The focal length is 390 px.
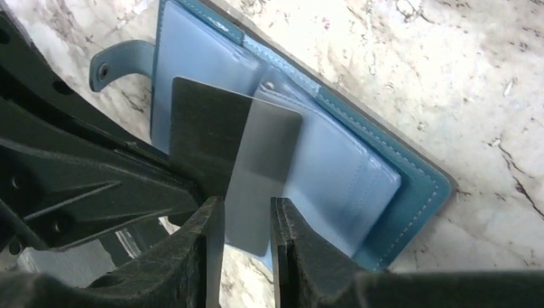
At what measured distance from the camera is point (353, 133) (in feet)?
0.461

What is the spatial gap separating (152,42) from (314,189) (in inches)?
5.49

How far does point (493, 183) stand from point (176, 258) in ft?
0.308

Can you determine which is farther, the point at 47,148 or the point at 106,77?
the point at 106,77

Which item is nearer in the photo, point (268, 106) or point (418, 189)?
point (418, 189)

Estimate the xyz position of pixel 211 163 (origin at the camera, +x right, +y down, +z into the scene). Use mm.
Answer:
(-27, 4, 172)

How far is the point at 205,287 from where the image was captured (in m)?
0.096

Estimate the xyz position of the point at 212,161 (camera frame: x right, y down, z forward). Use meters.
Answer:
(-0.026, 0.003, 0.171)

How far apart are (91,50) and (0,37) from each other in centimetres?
13.1

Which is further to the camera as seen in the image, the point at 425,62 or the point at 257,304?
the point at 257,304

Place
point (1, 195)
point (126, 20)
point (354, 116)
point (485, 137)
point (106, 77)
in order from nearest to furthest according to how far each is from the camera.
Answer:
point (485, 137), point (354, 116), point (1, 195), point (106, 77), point (126, 20)

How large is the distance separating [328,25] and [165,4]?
0.082 meters

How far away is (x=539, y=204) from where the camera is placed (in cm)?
11.0

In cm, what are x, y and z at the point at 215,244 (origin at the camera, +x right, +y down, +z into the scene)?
(-1.7, 2.7, 11.7)

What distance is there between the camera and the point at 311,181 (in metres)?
0.155

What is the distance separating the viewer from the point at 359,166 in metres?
0.139

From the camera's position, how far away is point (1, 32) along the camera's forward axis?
0.168 metres

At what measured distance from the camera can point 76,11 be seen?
295 mm

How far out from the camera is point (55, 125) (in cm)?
17.1

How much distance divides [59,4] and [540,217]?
35.1 cm

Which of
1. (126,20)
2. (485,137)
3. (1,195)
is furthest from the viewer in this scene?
(126,20)

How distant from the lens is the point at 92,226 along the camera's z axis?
0.619 feet

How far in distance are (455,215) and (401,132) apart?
0.032 meters
